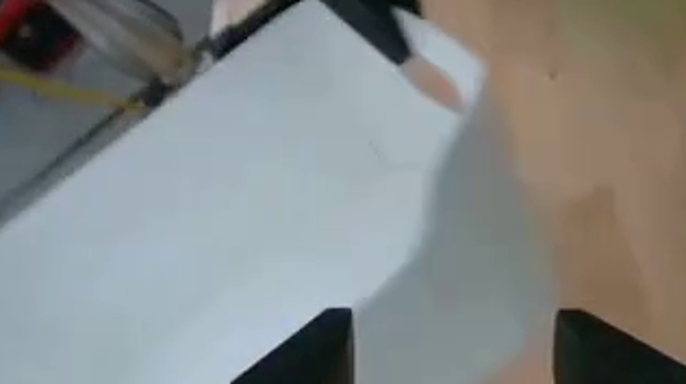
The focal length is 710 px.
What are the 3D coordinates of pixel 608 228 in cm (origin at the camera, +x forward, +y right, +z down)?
(35.8, 14.0, 1.9)

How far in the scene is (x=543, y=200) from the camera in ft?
1.30

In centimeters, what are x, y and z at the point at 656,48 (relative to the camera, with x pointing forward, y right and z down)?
(38.7, 17.7, -8.1)

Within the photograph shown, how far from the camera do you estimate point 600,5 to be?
432 mm

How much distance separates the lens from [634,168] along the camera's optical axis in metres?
0.36

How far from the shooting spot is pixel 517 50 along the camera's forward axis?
46.4 cm

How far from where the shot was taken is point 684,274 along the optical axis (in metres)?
0.32

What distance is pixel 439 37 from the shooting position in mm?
213

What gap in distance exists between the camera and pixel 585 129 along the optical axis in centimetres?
39.7

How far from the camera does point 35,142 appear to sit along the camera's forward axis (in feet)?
11.55

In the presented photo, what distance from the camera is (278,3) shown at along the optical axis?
0.69m

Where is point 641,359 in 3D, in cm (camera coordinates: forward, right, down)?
(8.2, 3.6, 2.0)
